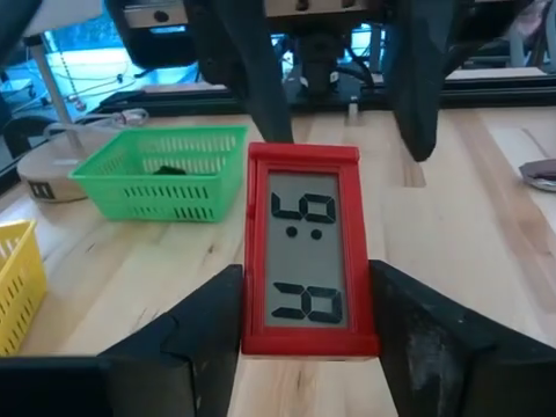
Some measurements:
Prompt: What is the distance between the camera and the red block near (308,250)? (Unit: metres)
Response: Approximately 0.104 m.

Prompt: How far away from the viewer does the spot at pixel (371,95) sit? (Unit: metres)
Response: Approximately 0.552 m.

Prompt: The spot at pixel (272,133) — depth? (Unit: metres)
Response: Approximately 0.128 m.

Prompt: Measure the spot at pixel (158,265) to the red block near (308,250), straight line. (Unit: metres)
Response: Approximately 0.240 m.

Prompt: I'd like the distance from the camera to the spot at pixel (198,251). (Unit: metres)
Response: Approximately 0.325 m.

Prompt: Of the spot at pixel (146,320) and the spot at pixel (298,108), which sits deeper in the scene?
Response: The spot at pixel (298,108).

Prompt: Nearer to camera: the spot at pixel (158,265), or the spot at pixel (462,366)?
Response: The spot at pixel (462,366).

